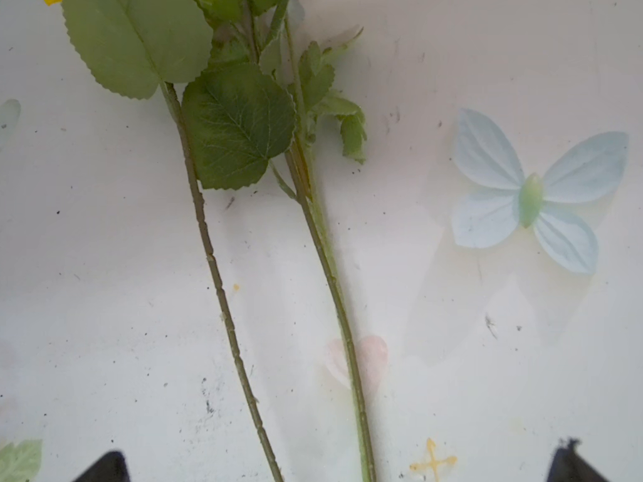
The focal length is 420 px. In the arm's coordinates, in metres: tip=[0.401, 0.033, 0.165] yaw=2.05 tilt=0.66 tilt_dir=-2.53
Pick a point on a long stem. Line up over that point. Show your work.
Long stem: pixel (169, 91)
Spot straight below the gripper: (365, 374)
Offset right in the image ≈ -0.107 m
Offset up in the image ≈ 0.146 m
Image right, in the arm's axes = (cos(yaw), sin(yaw)) = (cos(2.05), sin(2.05)) = (-0.461, 0.887)
Image up, in the arm's axes = (-sin(yaw), cos(yaw)) = (-0.887, -0.461)
Move = offset right × image right + offset up × image up = -0.107 × (-0.461, 0.887) + 0.146 × (-0.887, -0.461) = (-0.080, -0.162) m
New position = tip + move = (0.401, 0.033) + (-0.080, -0.162) = (0.321, -0.129) m
Distance to move = √((-0.080)² + (-0.162)²) = 0.181 m
Lined up to begin with (within 0.02 m)? 0.181 ≥ 0.02, so no
